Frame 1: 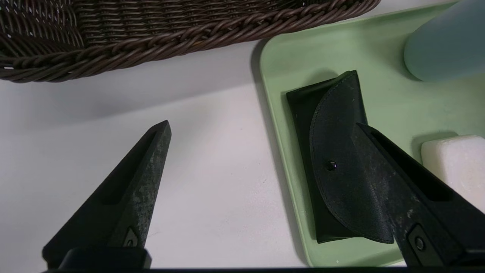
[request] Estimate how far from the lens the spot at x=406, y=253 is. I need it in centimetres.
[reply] 8.4 centimeters
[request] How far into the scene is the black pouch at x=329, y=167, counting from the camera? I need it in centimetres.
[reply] 23.7 centimeters
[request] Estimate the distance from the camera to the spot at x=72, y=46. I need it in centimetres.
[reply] 22.3 centimeters
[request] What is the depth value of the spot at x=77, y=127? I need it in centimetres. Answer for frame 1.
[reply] 25.0 centimeters
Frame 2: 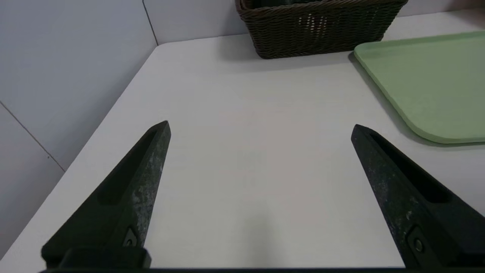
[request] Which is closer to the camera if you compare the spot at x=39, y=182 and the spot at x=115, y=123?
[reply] the spot at x=39, y=182
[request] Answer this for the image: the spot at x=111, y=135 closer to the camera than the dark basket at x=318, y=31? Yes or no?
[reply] yes
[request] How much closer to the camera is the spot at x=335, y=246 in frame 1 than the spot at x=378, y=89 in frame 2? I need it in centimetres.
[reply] 9.2 centimeters
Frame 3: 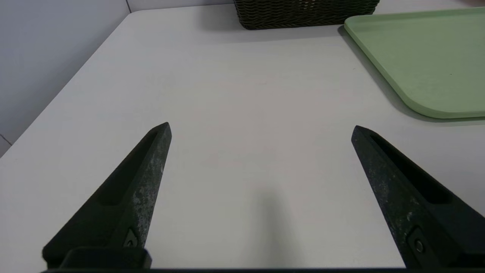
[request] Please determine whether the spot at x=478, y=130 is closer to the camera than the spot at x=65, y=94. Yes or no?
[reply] yes
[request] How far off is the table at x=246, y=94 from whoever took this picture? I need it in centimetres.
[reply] 29.6 centimeters
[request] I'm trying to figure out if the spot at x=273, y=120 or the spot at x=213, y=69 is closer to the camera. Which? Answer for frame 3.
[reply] the spot at x=273, y=120
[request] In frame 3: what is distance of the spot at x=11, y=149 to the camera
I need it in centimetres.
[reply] 25.6 centimeters
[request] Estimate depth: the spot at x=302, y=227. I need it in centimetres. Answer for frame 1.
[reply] 26.2 centimeters
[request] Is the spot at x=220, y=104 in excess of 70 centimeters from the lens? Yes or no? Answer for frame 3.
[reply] no
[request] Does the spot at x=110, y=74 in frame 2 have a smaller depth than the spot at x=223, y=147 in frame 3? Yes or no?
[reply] no
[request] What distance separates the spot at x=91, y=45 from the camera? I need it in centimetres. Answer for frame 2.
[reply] 40.6 centimeters
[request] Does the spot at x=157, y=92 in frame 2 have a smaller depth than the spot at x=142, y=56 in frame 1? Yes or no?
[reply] no
